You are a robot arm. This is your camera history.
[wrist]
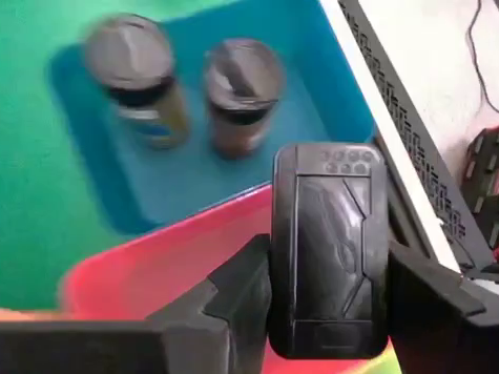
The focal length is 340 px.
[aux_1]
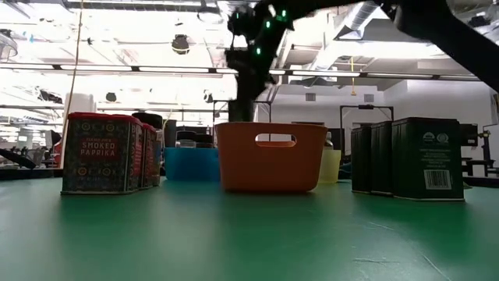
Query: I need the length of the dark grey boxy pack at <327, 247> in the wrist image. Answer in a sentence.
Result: Lengthwise, the dark grey boxy pack at <327, 247> in the wrist image comes in at around 5.4 centimetres.
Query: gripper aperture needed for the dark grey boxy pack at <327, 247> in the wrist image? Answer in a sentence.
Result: Edge to edge, the dark grey boxy pack at <327, 247> in the wrist image spans 3.0 centimetres.
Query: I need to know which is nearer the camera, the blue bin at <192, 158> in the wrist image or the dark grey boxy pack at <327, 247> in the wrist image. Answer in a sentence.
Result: Between the dark grey boxy pack at <327, 247> in the wrist image and the blue bin at <192, 158> in the wrist image, the nearer to the camera turns out to be the dark grey boxy pack.
